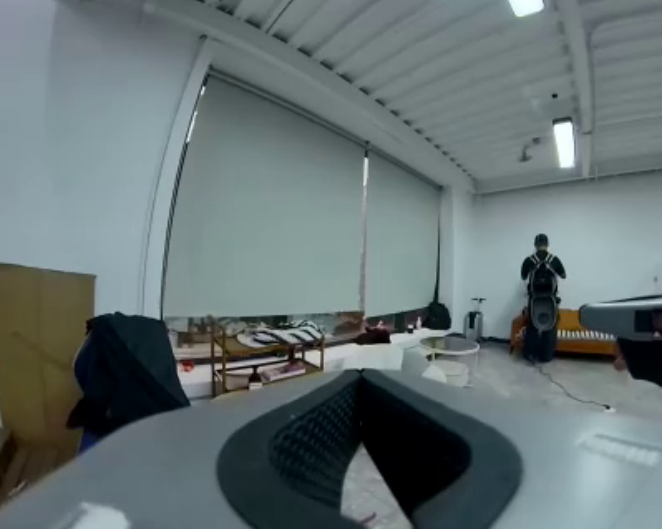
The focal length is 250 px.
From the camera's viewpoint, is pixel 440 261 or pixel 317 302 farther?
pixel 440 261

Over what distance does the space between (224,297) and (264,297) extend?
0.986 ft

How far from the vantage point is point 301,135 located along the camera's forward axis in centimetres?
207.5

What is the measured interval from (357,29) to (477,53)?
97.8cm

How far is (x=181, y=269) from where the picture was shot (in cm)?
152.9

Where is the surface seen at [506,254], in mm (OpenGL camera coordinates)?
(2954, 139, -3626)

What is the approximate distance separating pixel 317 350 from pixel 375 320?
0.889 meters

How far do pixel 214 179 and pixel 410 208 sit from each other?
2.374m

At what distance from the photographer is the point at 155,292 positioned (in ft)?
4.152

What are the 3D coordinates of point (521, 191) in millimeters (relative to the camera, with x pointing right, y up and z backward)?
(3244, 1231, -3461)

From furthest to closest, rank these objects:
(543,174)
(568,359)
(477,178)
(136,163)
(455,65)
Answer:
(477,178) → (543,174) → (568,359) → (455,65) → (136,163)

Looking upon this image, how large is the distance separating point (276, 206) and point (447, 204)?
2787 millimetres

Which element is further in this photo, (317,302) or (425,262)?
(425,262)

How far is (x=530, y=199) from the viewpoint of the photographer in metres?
3.359

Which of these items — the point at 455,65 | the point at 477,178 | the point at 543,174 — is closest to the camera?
the point at 455,65

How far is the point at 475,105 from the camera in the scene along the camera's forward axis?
2032 mm

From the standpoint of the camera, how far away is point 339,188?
92.53 inches

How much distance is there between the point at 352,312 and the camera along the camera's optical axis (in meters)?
2.564

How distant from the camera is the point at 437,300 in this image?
3.573 metres

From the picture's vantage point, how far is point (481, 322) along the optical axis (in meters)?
3.616

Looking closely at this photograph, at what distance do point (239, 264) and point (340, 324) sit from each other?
120.1cm

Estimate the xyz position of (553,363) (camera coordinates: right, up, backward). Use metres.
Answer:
(2.776, -1.327, -2.380)

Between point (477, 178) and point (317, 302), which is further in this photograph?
point (477, 178)
